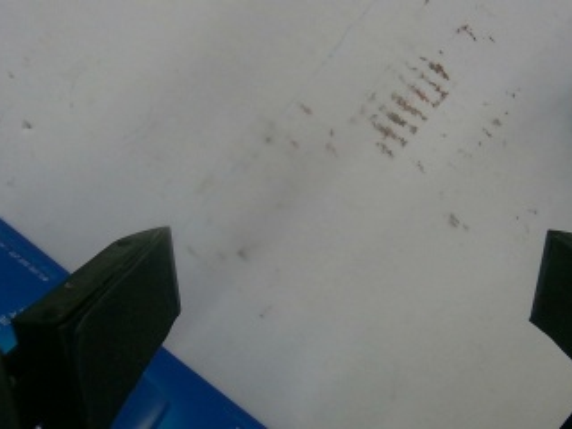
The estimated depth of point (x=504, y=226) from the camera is 10.2 inches.
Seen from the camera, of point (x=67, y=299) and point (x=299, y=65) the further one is point (x=299, y=65).
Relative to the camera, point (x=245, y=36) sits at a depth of 9.9 inches.
